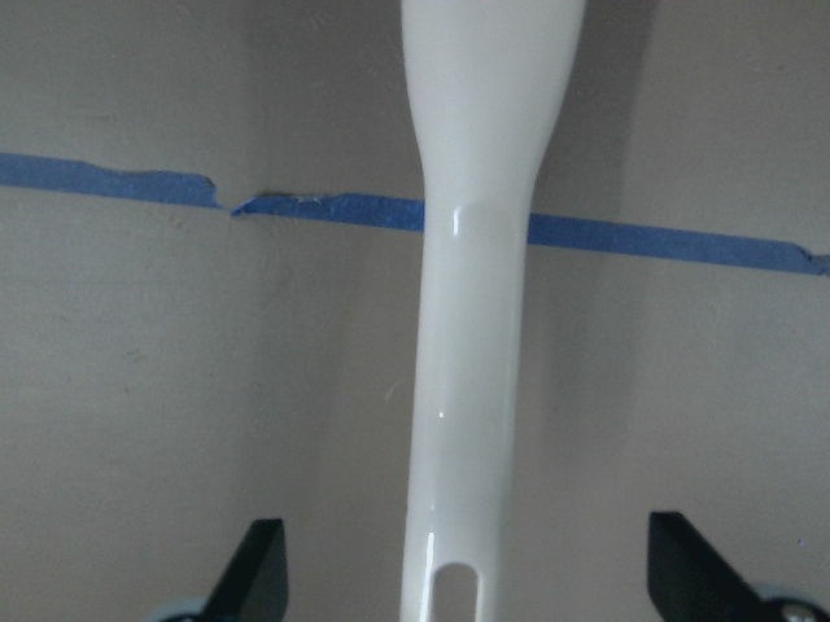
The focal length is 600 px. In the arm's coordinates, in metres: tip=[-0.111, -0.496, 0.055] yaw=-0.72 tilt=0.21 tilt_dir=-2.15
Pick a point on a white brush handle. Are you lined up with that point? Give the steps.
White brush handle: at (488, 61)
Spot straight below the gripper: (462, 529)
Error right in the image ≈ 0.005 m
Error up in the image ≈ 0.115 m
Image right, in the arm's axes = (cos(yaw), sin(yaw)) = (cos(-0.72), sin(-0.72)) = (0.752, -0.659)
Image up, in the arm's axes = (-sin(yaw), cos(yaw)) = (0.659, 0.752)
Move = error right · image right + error up · image up = 0.005 · (0.752, -0.659) + 0.115 · (0.659, 0.752) = (0.080, 0.083) m
Goal = tip + move = (-0.111, -0.496) + (0.080, 0.083) = (-0.031, -0.413) m
Distance to move = √(0.080² + 0.083²) = 0.115 m
Lined up (within 0.02 m)? 0.115 ≥ 0.02, so no
